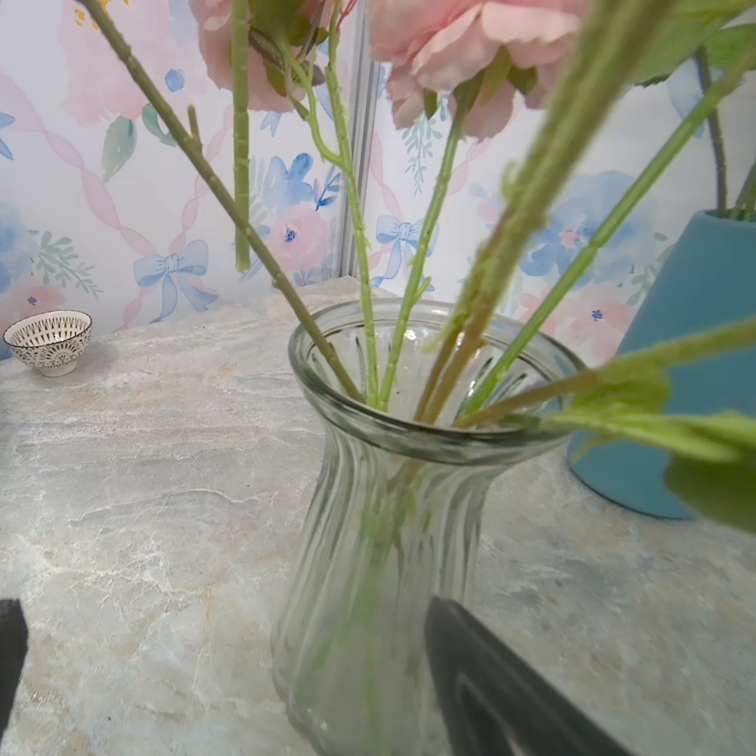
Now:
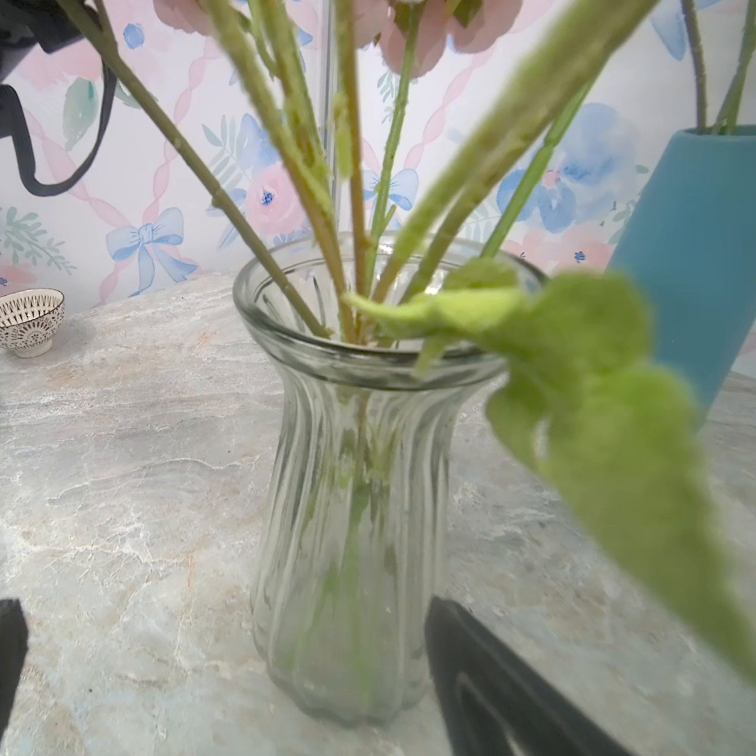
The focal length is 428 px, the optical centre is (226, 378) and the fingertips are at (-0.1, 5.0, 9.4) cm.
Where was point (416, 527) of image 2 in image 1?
[447, 585]
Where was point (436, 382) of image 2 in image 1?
[481, 460]
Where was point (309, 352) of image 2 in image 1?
[364, 420]
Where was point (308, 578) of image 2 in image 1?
[333, 623]
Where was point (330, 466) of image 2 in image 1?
[366, 520]
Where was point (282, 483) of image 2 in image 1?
[316, 531]
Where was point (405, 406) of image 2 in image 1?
[447, 476]
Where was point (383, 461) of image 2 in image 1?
[419, 519]
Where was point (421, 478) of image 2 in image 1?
[454, 541]
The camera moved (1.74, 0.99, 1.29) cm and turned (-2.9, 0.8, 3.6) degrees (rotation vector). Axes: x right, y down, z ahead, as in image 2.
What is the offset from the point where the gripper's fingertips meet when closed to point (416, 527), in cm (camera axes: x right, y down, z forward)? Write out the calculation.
Same point in image 1: (447, 585)
Lens distortion: small
Without the rotation = (447, 585) rotated by (2.9, -0.8, -3.6) degrees = (446, 544)
Disparity in x = 446 - 416 = 30 px
Pixels from centre = 446 - 226 = 220 px
Depth = (focal length * move right - pixels from centre * move ahead) / disparity = (428 * 1.74 - 220 * 1.29) / 30 = (744.72 - 283.8) / 30 = 460.92 / 30 = 15.4 cm
Right of the camera ≈ 6.9 cm
Down from the camera ≈ 5.0 cm
Offset = (right, down, depth) - fingertips = (6.9, 5.0, 15.4) - (-0.1, 5.0, 9.4) = (7.0, 0.0, 6.0) cm
Between the fingers? no
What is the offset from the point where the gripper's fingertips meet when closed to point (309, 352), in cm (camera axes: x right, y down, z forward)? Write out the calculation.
Same point in image 1: (364, 420)
Lens distortion: small
Without the rotation = (364, 420) rotated by (2.9, -0.8, -3.6) degrees = (359, 390)
Disparity in x = 359 - 309 = 50 px
Pixels from centre = 359 - 226 = 133 px
Depth = (focal length * move right - pixels from centre * move ahead) / disparity = (428 * 1.74 - 133 * 1.29) / 50 = (744.72 - 171.57) / 50 = 573.15 / 50 = 11.5 cm
Right of the camera = (x - centre x) * depth / focal length = (309 - 226) * 11.5 / 428 = 2.2 cm
Down from the camera = (y - centre y) * depth / focal length = (352 - 378) * 11.5 / 428 = -0.7 cm
Offset = (right, down, depth) - fingertips = (2.2, -0.7, 11.5) - (-0.1, 5.0, 9.4) = (2.3, -5.7, 2.1) cm
Between the fingers? no
